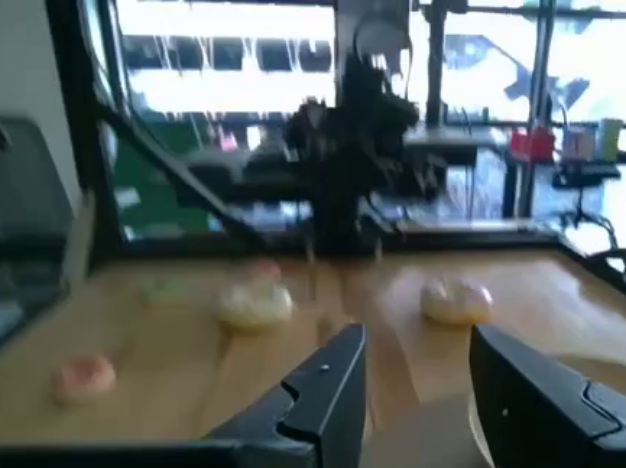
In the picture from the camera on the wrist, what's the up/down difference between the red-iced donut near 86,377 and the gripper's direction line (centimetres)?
down by 17.6 cm
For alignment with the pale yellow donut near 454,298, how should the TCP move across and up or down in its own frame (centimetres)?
right by 7.7 cm, then down by 17.2 cm
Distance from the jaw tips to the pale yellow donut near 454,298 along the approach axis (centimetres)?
39.2 cm
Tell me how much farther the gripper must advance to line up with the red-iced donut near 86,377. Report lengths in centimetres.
24.0 cm
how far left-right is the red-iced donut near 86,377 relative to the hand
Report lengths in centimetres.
left by 25.8 cm
